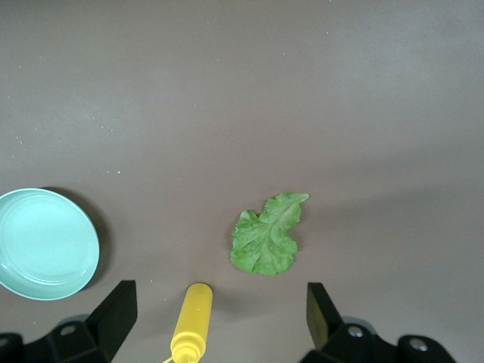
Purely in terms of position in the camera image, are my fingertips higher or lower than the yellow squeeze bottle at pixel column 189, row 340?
higher
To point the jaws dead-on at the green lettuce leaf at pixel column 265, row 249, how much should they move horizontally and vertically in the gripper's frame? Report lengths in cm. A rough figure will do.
right 5 cm and down 9 cm
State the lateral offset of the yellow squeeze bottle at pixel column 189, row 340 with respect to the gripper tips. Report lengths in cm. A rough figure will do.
left 6 cm
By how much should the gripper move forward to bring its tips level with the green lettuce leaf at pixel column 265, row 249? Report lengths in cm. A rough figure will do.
33 cm
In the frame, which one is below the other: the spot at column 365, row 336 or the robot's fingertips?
the spot at column 365, row 336
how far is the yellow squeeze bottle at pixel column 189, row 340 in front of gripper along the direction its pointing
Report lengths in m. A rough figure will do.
0.20 m
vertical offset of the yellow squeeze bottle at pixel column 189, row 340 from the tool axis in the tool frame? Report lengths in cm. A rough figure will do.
down 17 cm
